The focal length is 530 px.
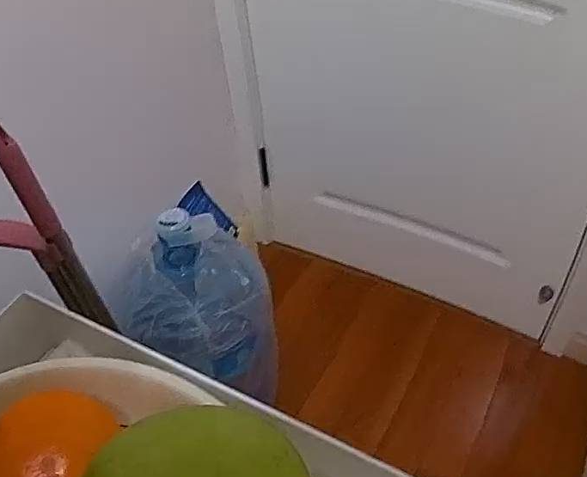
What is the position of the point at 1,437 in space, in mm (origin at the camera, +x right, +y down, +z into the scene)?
(-109, 71, 165)

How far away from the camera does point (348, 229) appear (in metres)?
1.307

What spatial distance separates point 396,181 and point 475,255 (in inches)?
9.49

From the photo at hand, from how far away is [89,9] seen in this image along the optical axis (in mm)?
766

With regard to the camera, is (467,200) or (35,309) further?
(467,200)

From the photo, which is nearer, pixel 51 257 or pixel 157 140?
pixel 51 257

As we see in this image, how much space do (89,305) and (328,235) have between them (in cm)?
92.6

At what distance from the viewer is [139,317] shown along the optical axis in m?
0.803

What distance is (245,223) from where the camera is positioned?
4.556 ft

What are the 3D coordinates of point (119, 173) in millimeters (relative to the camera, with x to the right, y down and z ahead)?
(-314, -130, 939)

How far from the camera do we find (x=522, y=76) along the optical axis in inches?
33.92

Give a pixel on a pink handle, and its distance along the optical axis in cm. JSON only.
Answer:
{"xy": [29, 199], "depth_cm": 37.7}

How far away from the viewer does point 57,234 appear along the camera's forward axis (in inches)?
16.14

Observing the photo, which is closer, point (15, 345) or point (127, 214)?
point (15, 345)

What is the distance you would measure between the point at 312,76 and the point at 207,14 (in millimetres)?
253

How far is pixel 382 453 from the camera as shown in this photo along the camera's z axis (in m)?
0.982

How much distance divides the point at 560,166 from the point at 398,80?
0.347 metres

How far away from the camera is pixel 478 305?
1232 millimetres

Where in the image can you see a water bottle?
[201,303]
